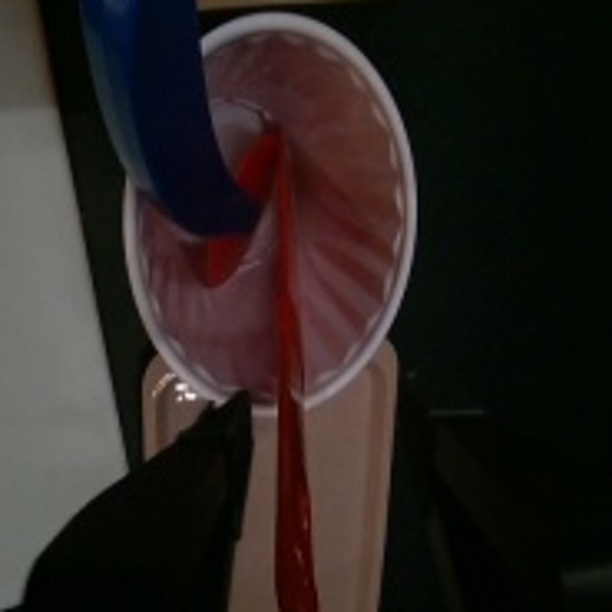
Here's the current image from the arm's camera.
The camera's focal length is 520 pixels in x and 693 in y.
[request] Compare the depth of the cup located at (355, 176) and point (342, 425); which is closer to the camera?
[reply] the cup located at (355, 176)
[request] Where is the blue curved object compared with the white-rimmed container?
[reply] Partly inside it, sticking out
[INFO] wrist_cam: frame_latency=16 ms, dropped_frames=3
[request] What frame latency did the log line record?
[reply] The log line recorded a frame latency of 16 ms.
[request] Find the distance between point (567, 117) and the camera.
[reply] 33.8 cm
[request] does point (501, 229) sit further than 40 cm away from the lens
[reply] no
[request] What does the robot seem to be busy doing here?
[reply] Handling items in a cup
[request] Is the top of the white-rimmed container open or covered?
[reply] Open
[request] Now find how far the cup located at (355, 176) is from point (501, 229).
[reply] 15.9 cm
